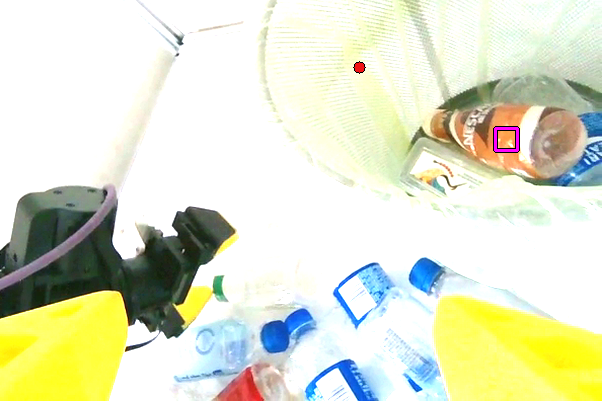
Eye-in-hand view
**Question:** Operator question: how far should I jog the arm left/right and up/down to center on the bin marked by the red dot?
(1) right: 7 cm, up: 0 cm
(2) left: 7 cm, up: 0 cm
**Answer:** 1

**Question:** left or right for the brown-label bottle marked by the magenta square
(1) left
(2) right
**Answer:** 2

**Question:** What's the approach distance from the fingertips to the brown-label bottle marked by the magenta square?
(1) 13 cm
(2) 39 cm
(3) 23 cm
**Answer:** 3

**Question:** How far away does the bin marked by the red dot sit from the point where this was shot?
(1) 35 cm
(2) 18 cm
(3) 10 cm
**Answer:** 1

